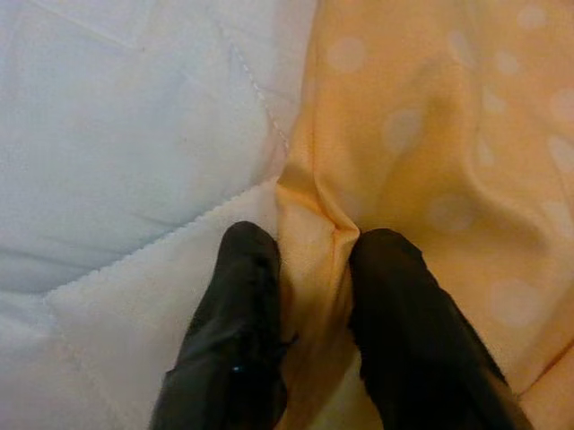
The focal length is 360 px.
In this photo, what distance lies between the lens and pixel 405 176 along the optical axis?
0.297ft

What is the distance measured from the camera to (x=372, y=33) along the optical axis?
91mm

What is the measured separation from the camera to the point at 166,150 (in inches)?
4.04

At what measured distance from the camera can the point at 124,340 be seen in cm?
9.5

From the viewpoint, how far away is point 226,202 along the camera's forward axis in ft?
0.334

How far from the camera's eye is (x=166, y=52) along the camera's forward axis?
10.7 centimetres

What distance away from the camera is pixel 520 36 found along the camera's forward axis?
0.108m

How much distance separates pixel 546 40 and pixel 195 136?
0.108 meters

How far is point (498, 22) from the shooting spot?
4.17 inches

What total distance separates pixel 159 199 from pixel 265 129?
0.035 m

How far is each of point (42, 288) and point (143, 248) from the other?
26mm

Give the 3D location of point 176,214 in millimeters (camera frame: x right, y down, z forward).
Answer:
(-30, 0, 100)

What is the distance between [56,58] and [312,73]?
72 millimetres

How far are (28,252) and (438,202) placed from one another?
0.101 meters

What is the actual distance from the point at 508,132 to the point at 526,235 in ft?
0.095

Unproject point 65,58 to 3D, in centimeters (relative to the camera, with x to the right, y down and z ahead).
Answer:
(-6.2, -4.4, 10.3)

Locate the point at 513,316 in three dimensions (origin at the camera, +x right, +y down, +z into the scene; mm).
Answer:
(55, 25, 89)

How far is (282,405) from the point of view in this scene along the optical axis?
0.240ft
